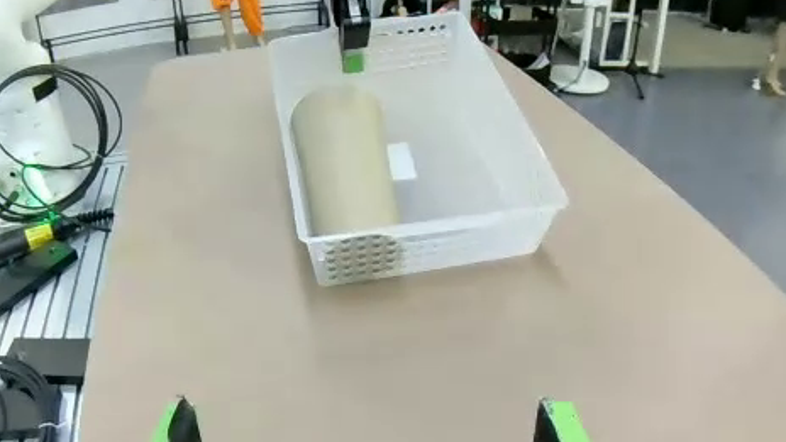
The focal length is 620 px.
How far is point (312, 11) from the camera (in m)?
4.098
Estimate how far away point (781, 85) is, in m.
3.278
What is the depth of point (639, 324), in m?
0.456
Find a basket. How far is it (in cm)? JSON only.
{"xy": [480, 195], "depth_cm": 62.0}
